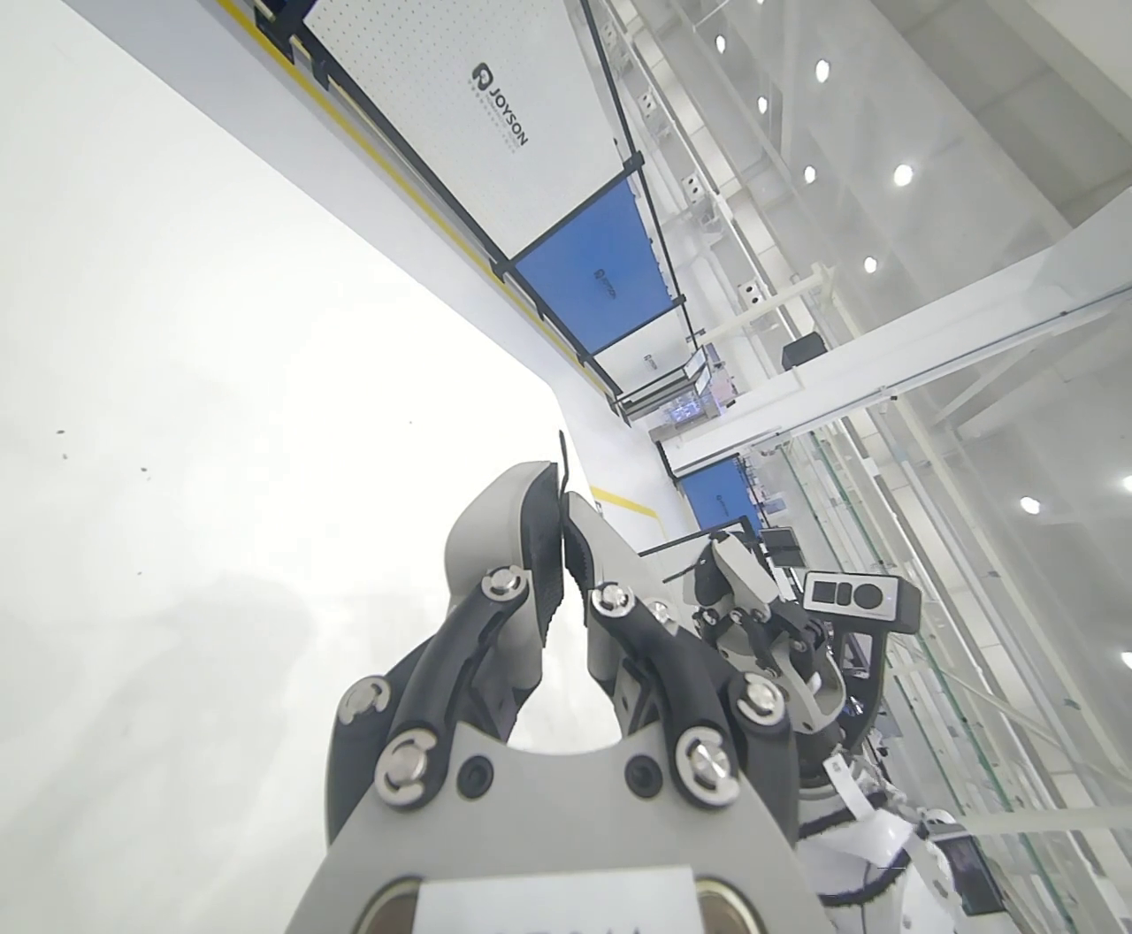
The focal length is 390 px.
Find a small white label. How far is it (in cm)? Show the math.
Position in the image: (623, 899)
Edge pixels: (417, 900), (696, 900)
Apparent span = 696 - 417 = 279 px
Real span ~ 3.3 cm
Distance = focal length * real span / apparent span = 390 * 3.3 / 279 = 4.6 cm
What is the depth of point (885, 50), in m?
2.619
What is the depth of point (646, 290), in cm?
255.0
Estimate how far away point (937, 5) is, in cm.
234.3
